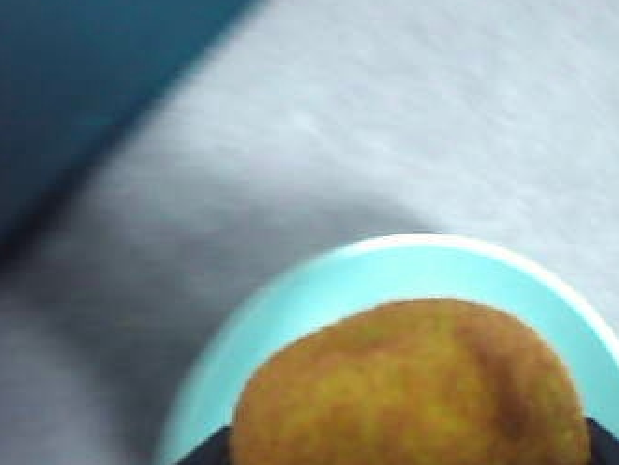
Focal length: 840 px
Can you estimate how far pixel [538, 281] is from the bowl located at [584, 337] (mm)?
approximately 20 millimeters
Can you estimate how far pixel [387, 12] is from pixel [419, 411] (mm)?
approximately 220 millimeters
Can you estimate how far pixel [192, 54] is from pixel [201, 363] (mm)?
approximately 97 millimeters
Can you estimate how far pixel [316, 410] is from pixel [79, 237] (mm)?
approximately 177 millimeters
Nearer to camera: pixel [79, 237], or pixel [316, 410]?
pixel [316, 410]
